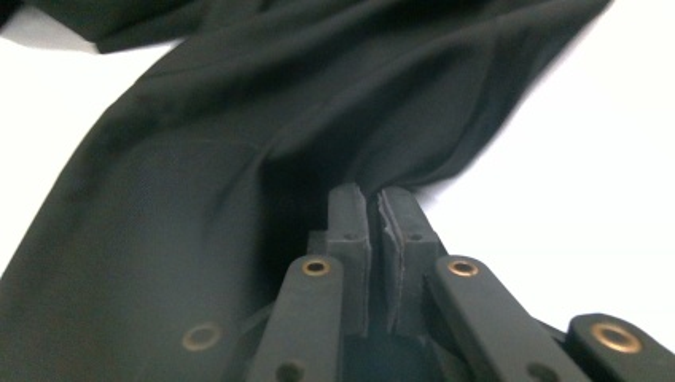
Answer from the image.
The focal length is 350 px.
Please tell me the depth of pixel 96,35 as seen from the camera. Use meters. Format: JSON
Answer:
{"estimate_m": 0.184}
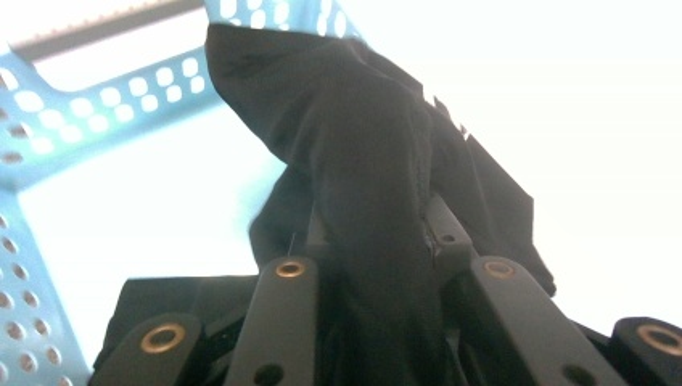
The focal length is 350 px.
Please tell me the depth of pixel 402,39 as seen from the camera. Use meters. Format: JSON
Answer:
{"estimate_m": 0.282}
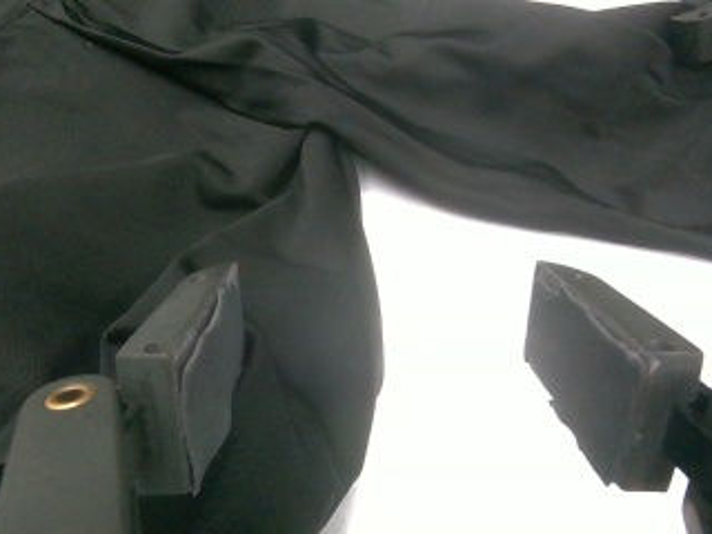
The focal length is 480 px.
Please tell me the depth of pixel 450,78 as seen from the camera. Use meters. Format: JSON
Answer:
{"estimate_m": 0.230}
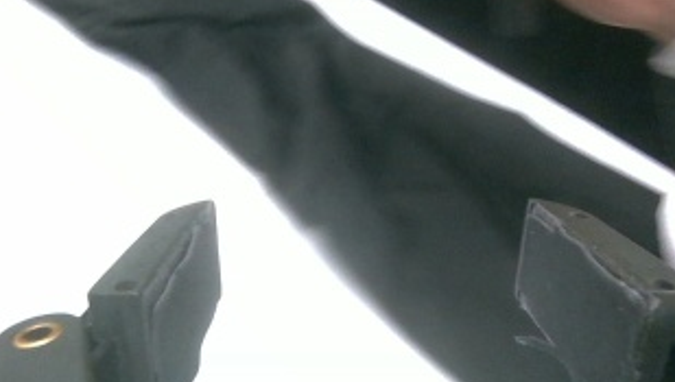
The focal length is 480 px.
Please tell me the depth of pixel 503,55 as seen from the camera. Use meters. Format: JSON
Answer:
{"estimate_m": 0.449}
